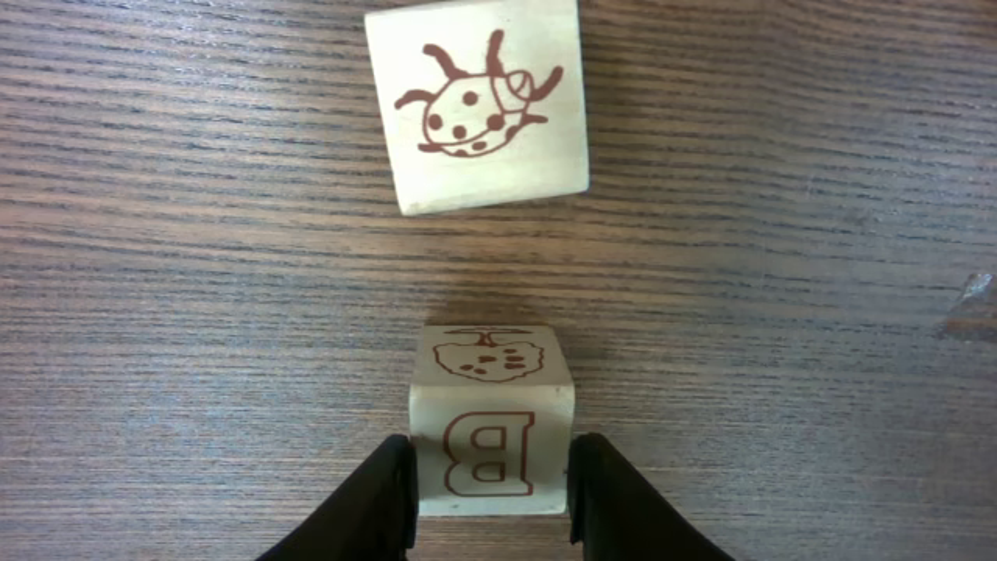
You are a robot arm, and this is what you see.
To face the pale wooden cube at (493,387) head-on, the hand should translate 0.0 centimetres to the left and 1.4 centimetres up.
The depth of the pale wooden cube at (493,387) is 9.4 centimetres.
